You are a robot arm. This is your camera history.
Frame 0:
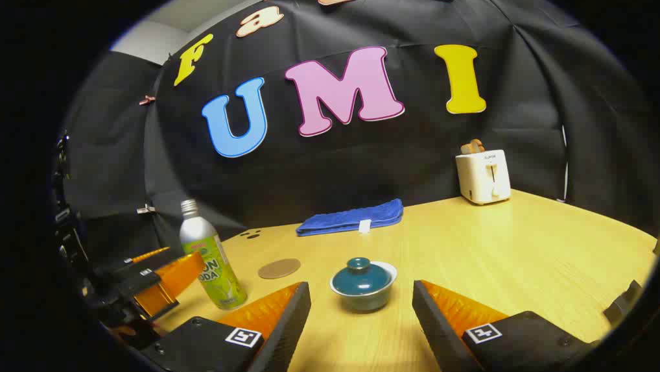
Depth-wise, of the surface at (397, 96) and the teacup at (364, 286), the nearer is the teacup at (364, 286).
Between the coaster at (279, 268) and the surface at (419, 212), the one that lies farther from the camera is the surface at (419, 212).
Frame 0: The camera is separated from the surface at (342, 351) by 6 in.
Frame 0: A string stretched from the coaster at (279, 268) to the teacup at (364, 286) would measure 11 in.
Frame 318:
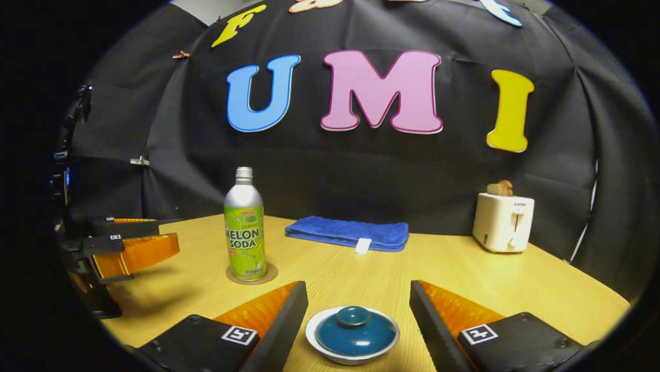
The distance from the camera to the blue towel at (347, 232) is 24 in.
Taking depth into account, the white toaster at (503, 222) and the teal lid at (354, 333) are 20 in apart.
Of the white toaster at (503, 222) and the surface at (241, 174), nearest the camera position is the surface at (241, 174).
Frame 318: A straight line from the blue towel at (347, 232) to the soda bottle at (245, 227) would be 15 in long.
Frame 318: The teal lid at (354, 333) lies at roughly 5 in from the camera.
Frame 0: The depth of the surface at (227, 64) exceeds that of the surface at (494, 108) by 5 in.
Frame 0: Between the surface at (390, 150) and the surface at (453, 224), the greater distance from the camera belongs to the surface at (390, 150).
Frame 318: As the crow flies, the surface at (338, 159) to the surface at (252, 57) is 24 in.
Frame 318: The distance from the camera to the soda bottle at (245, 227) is 11 in.
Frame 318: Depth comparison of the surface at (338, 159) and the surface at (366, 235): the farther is the surface at (338, 159).
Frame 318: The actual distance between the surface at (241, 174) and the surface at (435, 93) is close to 23 in.
